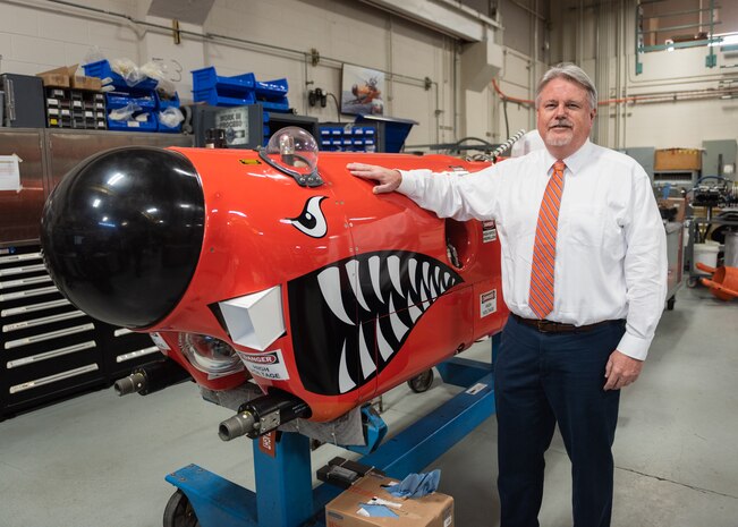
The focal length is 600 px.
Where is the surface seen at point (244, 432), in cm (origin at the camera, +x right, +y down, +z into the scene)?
(-29, 40, 140)

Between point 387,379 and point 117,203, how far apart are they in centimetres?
89

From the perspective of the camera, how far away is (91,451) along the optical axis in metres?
2.97

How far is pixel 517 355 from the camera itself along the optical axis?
6.07 feet

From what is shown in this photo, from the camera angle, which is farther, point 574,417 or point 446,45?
point 446,45

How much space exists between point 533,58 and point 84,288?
1202 centimetres

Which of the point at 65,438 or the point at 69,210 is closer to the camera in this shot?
the point at 69,210

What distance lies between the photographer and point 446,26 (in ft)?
27.5

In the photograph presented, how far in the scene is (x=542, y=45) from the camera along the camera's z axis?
486 inches

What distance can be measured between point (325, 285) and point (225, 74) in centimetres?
491

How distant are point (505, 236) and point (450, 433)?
957 millimetres

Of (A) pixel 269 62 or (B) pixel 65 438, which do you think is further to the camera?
(A) pixel 269 62

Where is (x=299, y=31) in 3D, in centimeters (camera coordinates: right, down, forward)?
(-77, -260, 668)

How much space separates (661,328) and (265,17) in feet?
16.1

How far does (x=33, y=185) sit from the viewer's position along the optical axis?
12.2 ft

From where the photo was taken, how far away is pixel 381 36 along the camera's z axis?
7957mm

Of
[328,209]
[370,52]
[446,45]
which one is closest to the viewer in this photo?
[328,209]

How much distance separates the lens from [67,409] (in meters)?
3.51

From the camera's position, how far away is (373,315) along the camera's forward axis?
65.7 inches

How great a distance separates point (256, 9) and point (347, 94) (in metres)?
1.52

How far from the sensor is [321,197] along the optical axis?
1.59m

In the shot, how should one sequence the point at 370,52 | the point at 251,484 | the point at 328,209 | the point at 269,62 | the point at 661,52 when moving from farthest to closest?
the point at 661,52, the point at 370,52, the point at 269,62, the point at 251,484, the point at 328,209

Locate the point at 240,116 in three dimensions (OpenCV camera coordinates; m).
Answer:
(-1.02, -1.17, 4.74)
